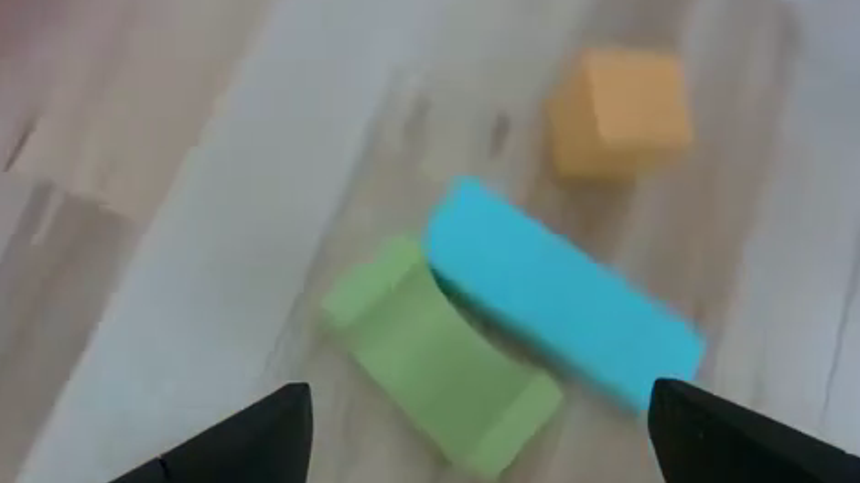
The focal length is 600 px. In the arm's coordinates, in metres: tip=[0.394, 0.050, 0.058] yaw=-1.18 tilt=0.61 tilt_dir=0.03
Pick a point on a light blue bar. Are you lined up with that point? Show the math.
Light blue bar: at (568, 310)
Where the gripper would land if lowered straight down: (418, 418)
Error right in the picture: about 0.043 m
Error up in the picture: about 0.030 m
Picture right, in the arm's axes = (cos(yaw), sin(yaw)) = (cos(-1.18), sin(-1.18)) = (0.381, -0.925)
Picture up, in the arm's axes = (-sin(yaw), cos(yaw)) = (0.925, 0.381)
Move = error right * picture right + error up * picture up = 0.043 * (0.381, -0.925) + 0.030 * (0.925, 0.381) = (0.044, -0.028) m
Goal = tip + move = (0.394, 0.050) + (0.044, -0.028) = (0.438, 0.022) m
Length of the move = sqrt(0.044^2 + (-0.028)^2) = 0.052 m
Lined up (within 0.02 m)? 0.052 >= 0.02, so no
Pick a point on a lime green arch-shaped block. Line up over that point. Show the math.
Lime green arch-shaped block: at (440, 357)
Where the gripper would land if lowered straight down: (418, 418)
Error right in the picture: about 0.006 m
Error up in the picture: about 0.017 m
Picture right, in the arm's axes = (cos(yaw), sin(yaw)) = (cos(-1.18), sin(-1.18)) = (0.381, -0.925)
Picture up, in the arm's axes = (-sin(yaw), cos(yaw)) = (0.925, 0.381)
Move = error right * picture right + error up * picture up = 0.006 * (0.381, -0.925) + 0.017 * (0.925, 0.381) = (0.018, 0.001) m
Goal = tip + move = (0.394, 0.050) + (0.018, 0.001) = (0.412, 0.051) m
Length of the move = sqrt(0.018^2 + 0.001^2) = 0.018 m
Lined up to begin with (within 0.02 m)? 0.018 < 0.02, so yes
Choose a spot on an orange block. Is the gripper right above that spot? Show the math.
Orange block: at (621, 114)
Where the gripper would land if lowered straight down: (418, 418)
Error right in the picture: about 0.054 m
Error up in the picture: about 0.085 m
Picture right, in the arm's axes = (cos(yaw), sin(yaw)) = (cos(-1.18), sin(-1.18)) = (0.381, -0.925)
Picture up, in the arm's axes = (-sin(yaw), cos(yaw)) = (0.925, 0.381)
Move = error right * picture right + error up * picture up = 0.054 * (0.381, -0.925) + 0.085 * (0.925, 0.381) = (0.099, -0.018) m
Goal = tip + move = (0.394, 0.050) + (0.099, -0.018) = (0.493, 0.032) m
Length of the move = sqrt(0.099^2 + (-0.018)^2) = 0.101 m
Lined up (within 0.02 m)? 0.101 >= 0.02, so no
